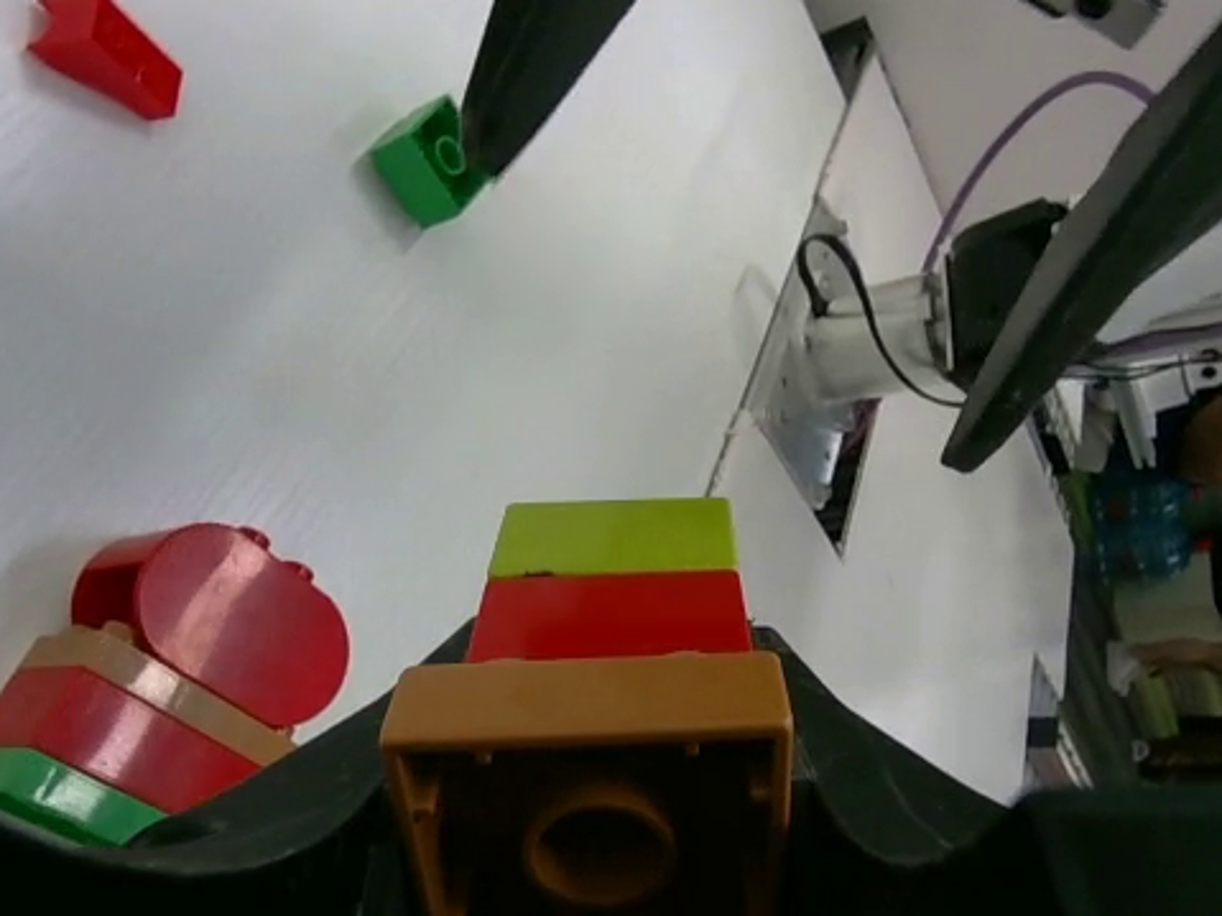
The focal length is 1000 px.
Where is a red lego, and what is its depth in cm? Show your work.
Location: (103, 49)
Edges: (89, 88), (128, 17)
Size in pixels = sqrt((128 - 89)^2 + (88 - 17)^2) = 81 px
Real size: about 2.1 cm
Distance = focal length * real size / size in pixels = 1000 * 2.1 / 81 = 25.9 cm
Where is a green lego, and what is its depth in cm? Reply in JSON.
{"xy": [429, 159], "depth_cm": 33.9}
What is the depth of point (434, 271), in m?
0.363
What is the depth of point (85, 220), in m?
0.259
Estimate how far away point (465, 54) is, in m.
0.391
